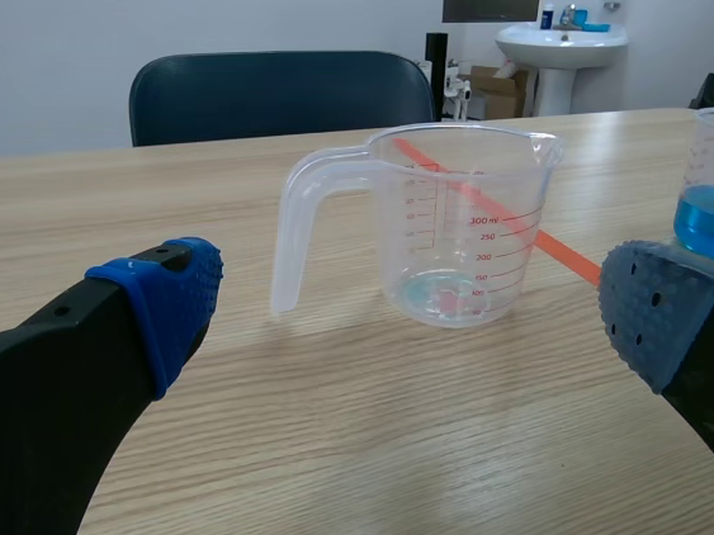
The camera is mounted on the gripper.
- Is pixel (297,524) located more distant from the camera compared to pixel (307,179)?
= No
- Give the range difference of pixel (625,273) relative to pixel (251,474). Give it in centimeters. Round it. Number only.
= -8
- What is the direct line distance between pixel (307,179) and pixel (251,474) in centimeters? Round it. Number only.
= 13
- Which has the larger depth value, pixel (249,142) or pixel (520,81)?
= pixel (520,81)
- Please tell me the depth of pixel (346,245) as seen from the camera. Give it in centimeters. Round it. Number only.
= 34
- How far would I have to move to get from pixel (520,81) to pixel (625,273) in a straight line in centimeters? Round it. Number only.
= 262
